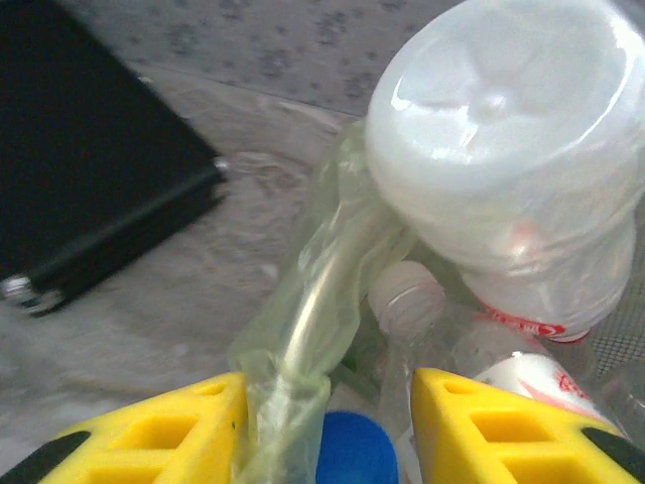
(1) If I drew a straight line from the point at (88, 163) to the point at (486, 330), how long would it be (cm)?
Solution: roughly 34.5 cm
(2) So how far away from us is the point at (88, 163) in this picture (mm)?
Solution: About 336 mm from the camera.
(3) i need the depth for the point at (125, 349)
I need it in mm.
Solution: Estimated at 332 mm.
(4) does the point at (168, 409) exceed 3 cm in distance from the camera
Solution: Yes
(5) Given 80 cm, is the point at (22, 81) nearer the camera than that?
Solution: Yes
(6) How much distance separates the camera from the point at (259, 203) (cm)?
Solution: Close to 44.0 cm.
